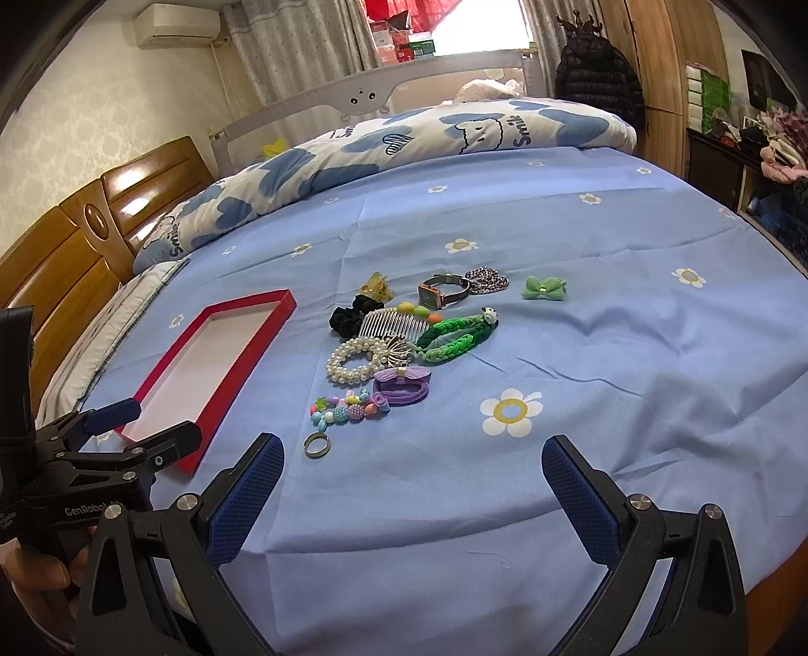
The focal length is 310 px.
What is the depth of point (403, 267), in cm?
43.2
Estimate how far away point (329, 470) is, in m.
0.22
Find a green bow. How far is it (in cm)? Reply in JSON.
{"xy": [554, 288], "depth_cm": 29.8}
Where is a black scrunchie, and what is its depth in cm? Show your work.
Location: (346, 320)
Edges: (337, 332), (368, 297)
Apparent size = √((368 − 337)² + (332 − 297)²) = 47 px
True size ≈ 5.4 cm
Distance from the camera = focal length × true size / apparent size = 310 × 5.4 / 47 = 35.6 cm
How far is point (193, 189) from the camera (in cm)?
126.9
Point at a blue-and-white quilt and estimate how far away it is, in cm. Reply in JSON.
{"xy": [343, 156], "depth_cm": 82.5}
